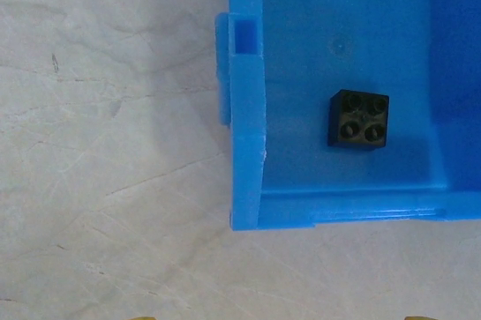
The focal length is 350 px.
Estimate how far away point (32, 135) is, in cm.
19.9
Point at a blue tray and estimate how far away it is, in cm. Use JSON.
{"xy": [468, 65], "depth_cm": 20.1}
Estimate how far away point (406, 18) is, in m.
0.234
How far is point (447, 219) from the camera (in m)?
0.185
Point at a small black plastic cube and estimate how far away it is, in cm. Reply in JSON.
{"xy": [357, 112], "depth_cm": 20.8}
